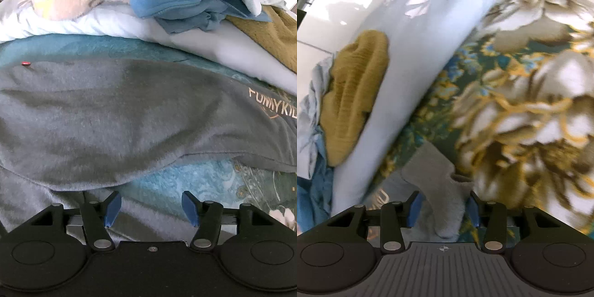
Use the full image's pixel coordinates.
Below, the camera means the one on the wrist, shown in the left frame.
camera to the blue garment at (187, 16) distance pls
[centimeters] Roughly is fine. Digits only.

22

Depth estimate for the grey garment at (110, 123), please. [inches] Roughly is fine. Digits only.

9

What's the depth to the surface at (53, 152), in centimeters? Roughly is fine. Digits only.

21

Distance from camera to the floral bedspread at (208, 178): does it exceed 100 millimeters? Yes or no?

Yes

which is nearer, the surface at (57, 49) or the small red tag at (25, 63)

small red tag at (25, 63)

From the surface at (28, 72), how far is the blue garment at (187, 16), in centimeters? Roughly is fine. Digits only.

30

